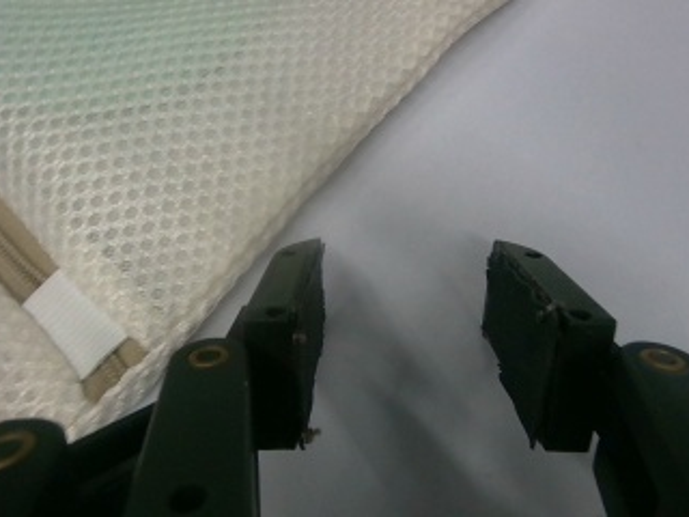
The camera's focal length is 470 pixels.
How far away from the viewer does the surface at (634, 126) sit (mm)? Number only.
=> 139
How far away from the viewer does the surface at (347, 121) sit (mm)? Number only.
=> 133
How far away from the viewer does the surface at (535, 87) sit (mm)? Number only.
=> 144
